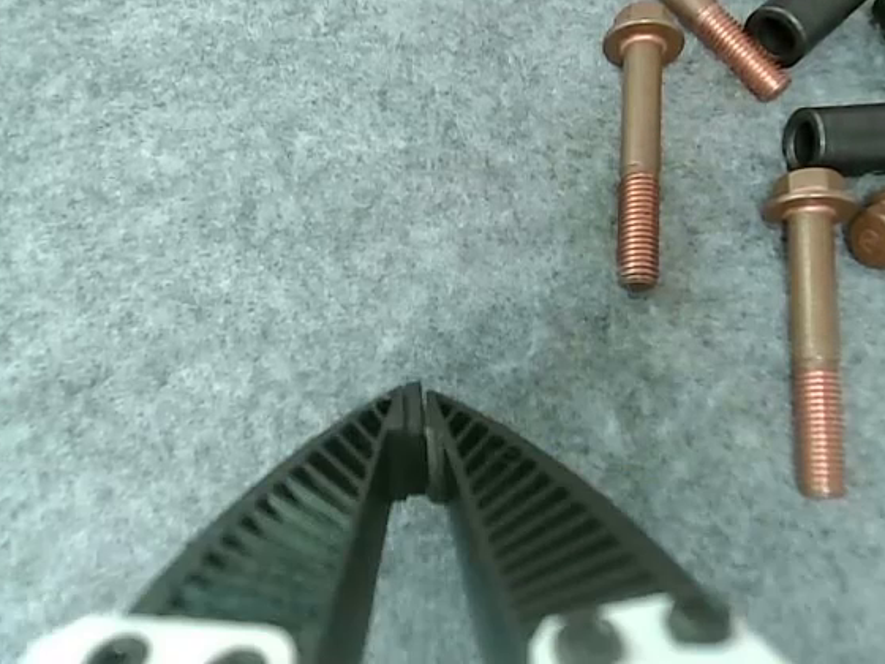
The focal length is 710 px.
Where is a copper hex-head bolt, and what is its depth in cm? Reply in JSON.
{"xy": [811, 201], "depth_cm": 16.7}
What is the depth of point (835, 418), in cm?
15.6
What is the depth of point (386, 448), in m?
0.115
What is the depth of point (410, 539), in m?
0.151
